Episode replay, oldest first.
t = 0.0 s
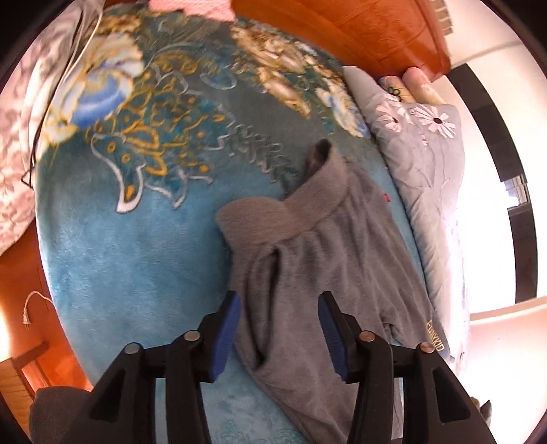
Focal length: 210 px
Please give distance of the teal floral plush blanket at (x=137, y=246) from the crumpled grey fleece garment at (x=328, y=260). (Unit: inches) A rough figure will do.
7 in

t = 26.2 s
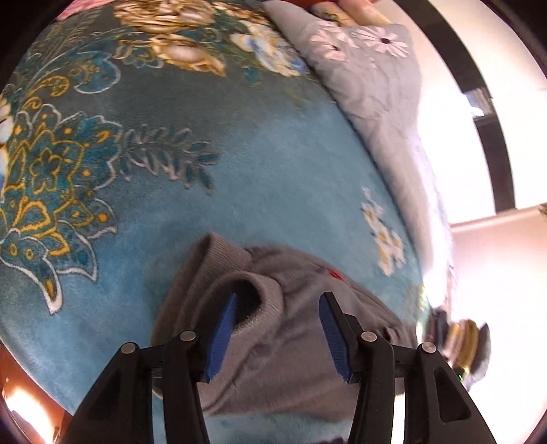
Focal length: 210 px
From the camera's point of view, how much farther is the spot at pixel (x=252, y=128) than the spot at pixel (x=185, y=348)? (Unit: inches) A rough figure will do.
7 in

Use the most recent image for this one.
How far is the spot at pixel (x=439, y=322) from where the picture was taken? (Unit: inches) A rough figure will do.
21 in

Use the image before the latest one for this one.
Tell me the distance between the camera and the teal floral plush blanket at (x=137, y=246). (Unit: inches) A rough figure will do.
5 in

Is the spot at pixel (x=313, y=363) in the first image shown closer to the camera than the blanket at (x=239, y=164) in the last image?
yes

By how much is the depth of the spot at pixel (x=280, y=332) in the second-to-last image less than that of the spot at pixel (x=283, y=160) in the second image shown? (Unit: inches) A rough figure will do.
4 in

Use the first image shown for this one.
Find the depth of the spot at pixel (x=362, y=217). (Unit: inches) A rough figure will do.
10 in

